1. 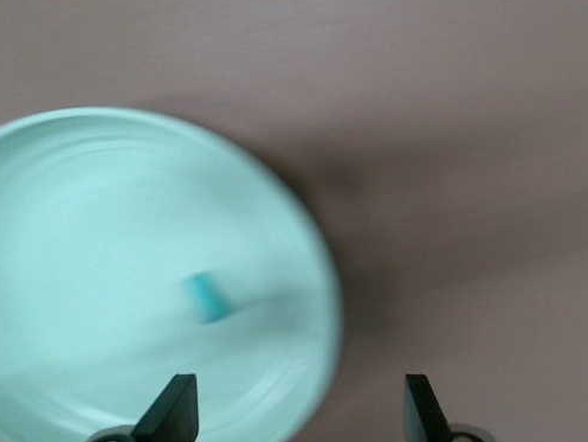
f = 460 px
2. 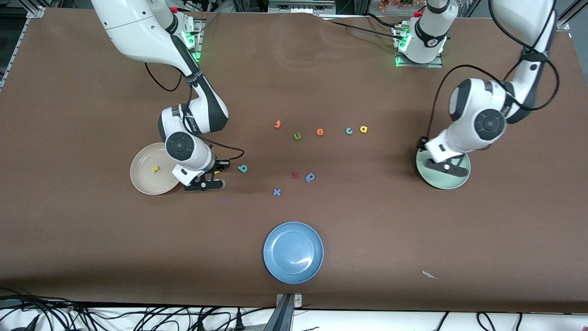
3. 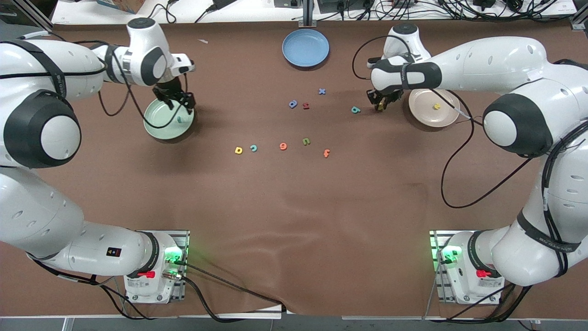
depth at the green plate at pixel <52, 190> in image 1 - 22.4 cm
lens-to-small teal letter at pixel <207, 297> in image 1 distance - 23.3 cm
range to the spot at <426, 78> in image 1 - 20.6 cm
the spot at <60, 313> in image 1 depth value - 24.5 cm
